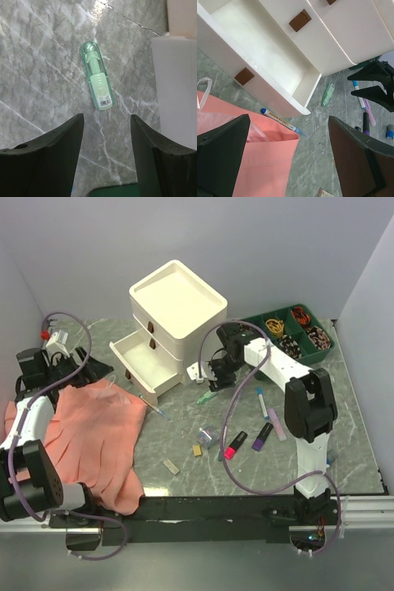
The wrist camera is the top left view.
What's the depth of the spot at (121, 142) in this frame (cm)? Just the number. 25.1
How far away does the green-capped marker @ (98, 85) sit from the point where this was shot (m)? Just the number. 0.198
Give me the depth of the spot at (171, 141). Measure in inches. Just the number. 3.2
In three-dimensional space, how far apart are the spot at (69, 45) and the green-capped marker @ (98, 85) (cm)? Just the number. 5.7
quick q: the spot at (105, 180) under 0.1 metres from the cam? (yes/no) No
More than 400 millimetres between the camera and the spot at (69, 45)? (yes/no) No
